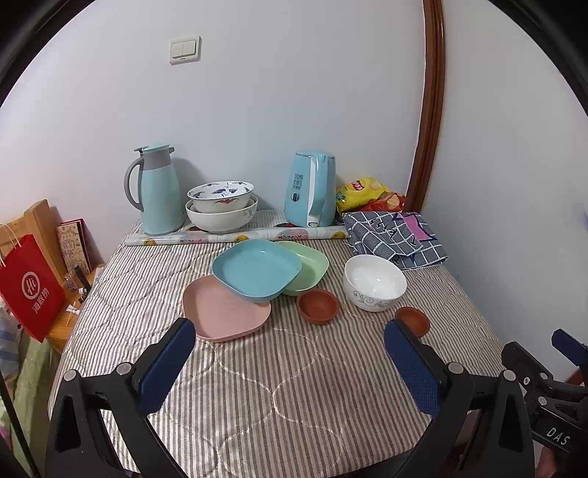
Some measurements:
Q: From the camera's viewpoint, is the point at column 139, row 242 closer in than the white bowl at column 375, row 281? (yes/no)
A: No.
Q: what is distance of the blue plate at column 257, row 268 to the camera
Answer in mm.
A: 415 millimeters, roughly.
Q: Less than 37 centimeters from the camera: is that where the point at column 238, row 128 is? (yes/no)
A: No.
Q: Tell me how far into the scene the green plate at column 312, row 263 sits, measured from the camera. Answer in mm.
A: 488 millimeters from the camera.
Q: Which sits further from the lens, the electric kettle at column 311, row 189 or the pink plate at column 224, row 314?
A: The electric kettle is the farther one.
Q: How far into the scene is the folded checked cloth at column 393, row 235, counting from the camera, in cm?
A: I'd estimate 55 centimeters.
